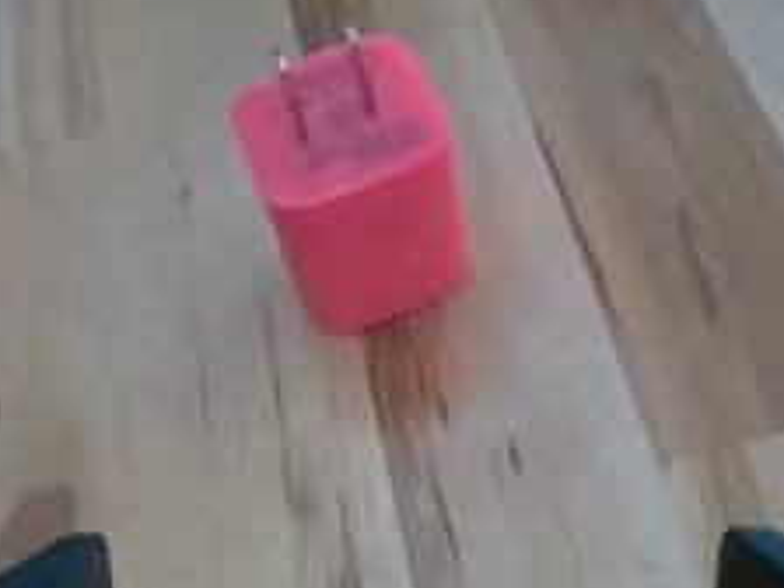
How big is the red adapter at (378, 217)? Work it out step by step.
Actual size ≈ 4.9 cm
Endpoints: (314, 55), (414, 308)
Apparent size = √((414 − 314)² + (308 − 55)²) = 272 px
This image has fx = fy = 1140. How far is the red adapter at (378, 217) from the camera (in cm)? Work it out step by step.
Depth = focal length × actual size ÷ apparent size = 1140 × 4.9 ÷ 272 = 20.5 cm
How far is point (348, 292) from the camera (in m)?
0.205
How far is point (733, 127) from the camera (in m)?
0.224
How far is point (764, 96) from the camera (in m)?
0.227
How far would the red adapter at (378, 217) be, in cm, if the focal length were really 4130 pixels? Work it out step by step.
Depth = focal length × actual size ÷ apparent size = 4130 × 4.9 ÷ 272 = 74.4 cm
